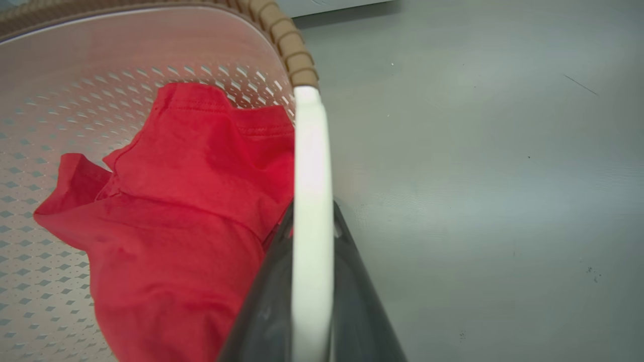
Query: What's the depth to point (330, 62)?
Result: It's about 41.0 cm away.
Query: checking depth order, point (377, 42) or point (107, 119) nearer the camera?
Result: Point (107, 119), I think.
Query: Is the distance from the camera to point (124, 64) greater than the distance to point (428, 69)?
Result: No.
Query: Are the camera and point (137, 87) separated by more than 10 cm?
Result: Yes.
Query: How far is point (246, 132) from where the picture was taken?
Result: The camera is 18.7 cm from point (246, 132).
